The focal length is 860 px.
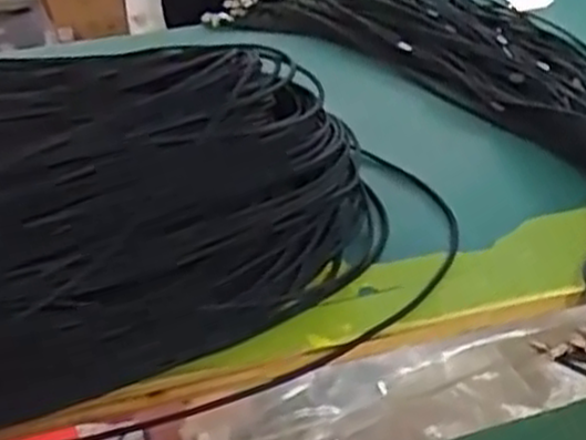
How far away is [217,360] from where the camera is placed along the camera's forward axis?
53.1cm

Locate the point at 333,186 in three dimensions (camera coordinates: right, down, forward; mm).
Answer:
(29, -24, 618)

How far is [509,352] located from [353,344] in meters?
0.147

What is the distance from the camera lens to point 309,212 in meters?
0.592

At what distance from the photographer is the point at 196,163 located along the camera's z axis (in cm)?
55.8

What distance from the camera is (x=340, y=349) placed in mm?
531

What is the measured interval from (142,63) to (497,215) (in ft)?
1.044

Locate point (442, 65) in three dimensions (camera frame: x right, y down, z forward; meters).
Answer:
(0.148, -0.153, 0.846)

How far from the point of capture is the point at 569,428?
0.467 m

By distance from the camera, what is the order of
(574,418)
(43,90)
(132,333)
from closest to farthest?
(574,418)
(132,333)
(43,90)

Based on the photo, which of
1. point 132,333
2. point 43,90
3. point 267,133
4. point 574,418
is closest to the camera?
point 574,418

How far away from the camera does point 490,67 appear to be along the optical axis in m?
0.823

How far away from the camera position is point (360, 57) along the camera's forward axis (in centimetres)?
88.1

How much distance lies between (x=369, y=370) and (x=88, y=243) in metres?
0.218

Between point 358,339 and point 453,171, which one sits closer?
point 358,339

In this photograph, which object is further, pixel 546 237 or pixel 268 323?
pixel 546 237

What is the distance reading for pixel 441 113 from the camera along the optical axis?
800mm

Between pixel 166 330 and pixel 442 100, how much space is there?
400mm

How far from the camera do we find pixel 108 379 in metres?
0.522

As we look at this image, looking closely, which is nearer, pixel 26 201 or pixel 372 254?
pixel 26 201

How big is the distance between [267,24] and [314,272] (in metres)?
0.482

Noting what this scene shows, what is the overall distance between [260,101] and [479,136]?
0.804 feet

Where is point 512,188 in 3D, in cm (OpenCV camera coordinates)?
(18.3, -2.6, 71.0)
